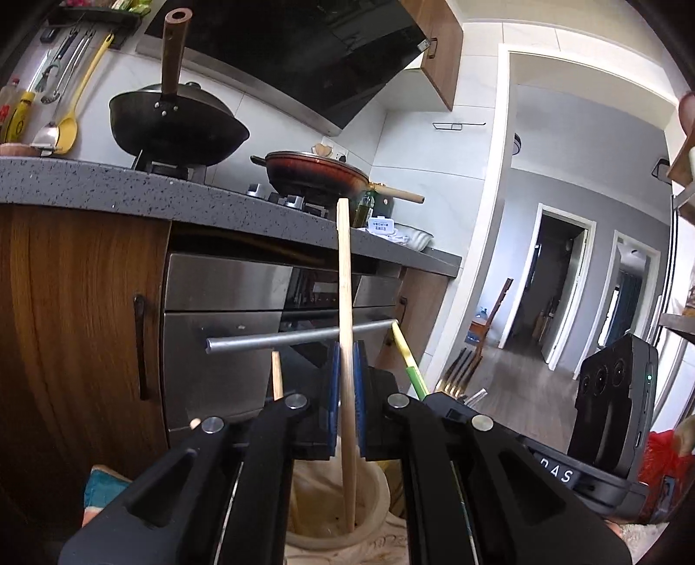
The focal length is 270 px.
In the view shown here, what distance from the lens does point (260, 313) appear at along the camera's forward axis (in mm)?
405

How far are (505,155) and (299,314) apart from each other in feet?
3.650

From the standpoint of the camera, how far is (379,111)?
1238mm

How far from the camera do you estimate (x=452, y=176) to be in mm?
1057

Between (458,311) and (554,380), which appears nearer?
(458,311)

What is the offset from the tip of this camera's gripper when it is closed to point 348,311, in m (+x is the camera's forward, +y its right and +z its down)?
(0.009, 0.002, -0.021)

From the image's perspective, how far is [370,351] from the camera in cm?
71.9

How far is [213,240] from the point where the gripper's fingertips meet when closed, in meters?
0.285

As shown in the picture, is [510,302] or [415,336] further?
[510,302]

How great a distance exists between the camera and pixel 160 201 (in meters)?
0.217

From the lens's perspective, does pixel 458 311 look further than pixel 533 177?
No

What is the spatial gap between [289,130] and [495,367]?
2.709m

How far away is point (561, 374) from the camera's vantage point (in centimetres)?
250.8

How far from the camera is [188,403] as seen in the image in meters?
0.338

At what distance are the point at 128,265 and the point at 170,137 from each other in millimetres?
293

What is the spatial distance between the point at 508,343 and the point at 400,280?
146.19 inches

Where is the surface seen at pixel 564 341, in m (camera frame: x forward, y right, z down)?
(2.642, 2.966, 0.757)

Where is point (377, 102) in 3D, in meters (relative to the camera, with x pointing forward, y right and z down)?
(1.196, 0.179, -0.985)

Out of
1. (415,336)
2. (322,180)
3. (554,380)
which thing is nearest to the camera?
(322,180)

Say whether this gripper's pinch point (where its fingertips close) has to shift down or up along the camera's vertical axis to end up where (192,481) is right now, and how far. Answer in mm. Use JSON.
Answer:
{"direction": "down", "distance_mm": 17}

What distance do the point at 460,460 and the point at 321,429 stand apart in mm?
45

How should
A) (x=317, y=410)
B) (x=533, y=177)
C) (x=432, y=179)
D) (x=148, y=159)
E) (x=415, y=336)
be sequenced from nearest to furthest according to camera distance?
(x=317, y=410)
(x=148, y=159)
(x=415, y=336)
(x=432, y=179)
(x=533, y=177)

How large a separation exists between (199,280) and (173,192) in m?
0.124

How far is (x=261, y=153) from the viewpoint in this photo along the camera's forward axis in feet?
2.838

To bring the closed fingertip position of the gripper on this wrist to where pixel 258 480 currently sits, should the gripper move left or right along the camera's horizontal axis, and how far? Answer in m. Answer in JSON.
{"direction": "left", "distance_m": 0.021}

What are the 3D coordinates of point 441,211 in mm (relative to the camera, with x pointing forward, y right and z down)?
(1097, 432, -324)

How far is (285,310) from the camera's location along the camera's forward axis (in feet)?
1.453
